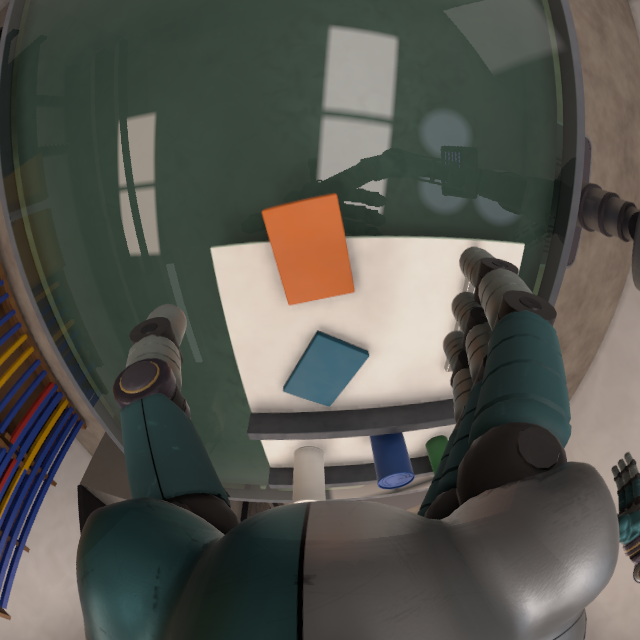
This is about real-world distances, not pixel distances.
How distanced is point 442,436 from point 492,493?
0.623 m

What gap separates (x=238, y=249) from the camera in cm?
34.2

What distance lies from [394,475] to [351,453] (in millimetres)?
181

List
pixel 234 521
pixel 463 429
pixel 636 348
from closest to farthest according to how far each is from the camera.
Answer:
pixel 234 521
pixel 463 429
pixel 636 348

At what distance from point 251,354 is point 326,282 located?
0.563ft

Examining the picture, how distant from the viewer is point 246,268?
1.170 ft

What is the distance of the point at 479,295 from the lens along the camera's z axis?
0.478 ft

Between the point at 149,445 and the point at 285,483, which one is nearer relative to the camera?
the point at 149,445

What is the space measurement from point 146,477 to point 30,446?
272.7 cm

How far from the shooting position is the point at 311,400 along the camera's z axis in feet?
1.534

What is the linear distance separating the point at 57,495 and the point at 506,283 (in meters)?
3.601

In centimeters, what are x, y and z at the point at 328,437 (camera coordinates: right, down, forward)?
(1.5, 20.7, 46.6)

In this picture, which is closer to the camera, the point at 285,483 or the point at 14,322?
the point at 285,483

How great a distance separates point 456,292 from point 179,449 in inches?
15.72

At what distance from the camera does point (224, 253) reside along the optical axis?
0.344 metres

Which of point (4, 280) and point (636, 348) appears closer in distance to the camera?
point (4, 280)

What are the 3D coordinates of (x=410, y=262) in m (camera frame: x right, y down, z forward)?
(0.121, -0.077, 0.358)

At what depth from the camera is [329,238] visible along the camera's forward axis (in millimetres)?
325

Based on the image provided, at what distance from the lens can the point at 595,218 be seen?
1.736ft

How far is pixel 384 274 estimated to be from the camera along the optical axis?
36.6 cm

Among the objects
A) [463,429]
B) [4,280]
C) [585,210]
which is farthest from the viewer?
[4,280]

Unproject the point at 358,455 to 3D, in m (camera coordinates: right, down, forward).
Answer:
(0.089, 0.313, 0.593)

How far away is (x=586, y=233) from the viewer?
1091mm
